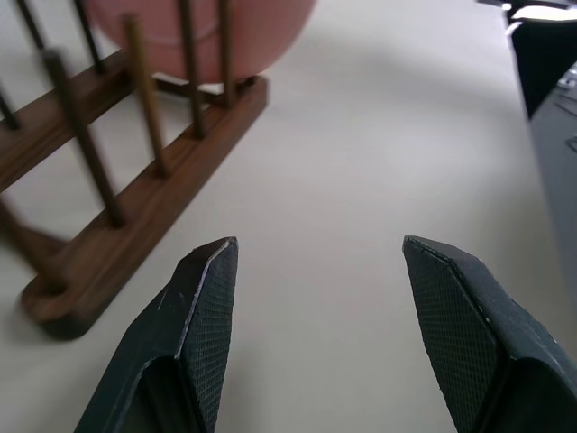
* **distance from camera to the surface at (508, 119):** 29.5 cm.
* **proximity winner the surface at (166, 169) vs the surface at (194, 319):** The surface at (194, 319).
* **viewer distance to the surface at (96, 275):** 14.7 cm.
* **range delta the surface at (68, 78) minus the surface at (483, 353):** 5.4 cm.
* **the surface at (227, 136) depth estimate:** 22.6 cm.
